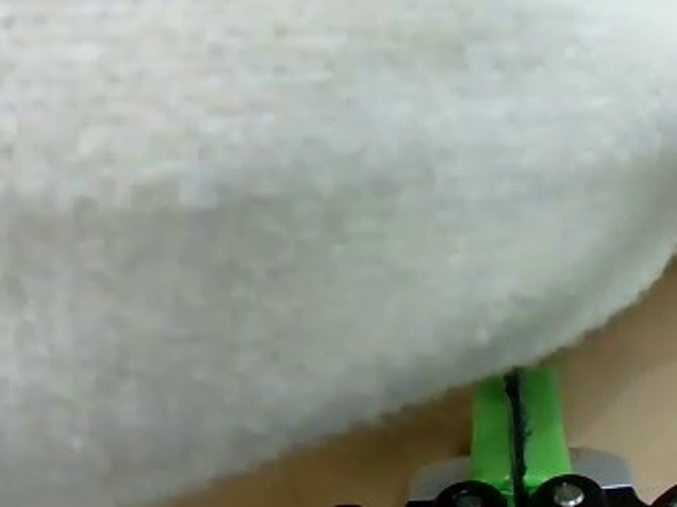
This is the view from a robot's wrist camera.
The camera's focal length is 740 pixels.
Query: Range to point (338, 489)?
Result: Estimated at 16.5 cm.
Query: Which of point (324, 475) or point (532, 489) is the shorter distance from the camera?
Result: Point (532, 489) sits closer.
Query: Give me the range from the camera to point (373, 475).
Result: 16.6 cm from the camera.
Query: Estimate how far from the lens point (622, 487) is.
Result: Approximately 9.9 cm.
